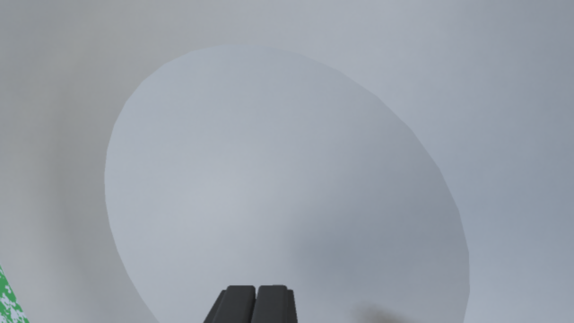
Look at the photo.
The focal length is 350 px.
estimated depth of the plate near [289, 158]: 9.8 centimetres
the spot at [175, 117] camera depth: 11.0 centimetres
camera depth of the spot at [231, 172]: 10.8 centimetres
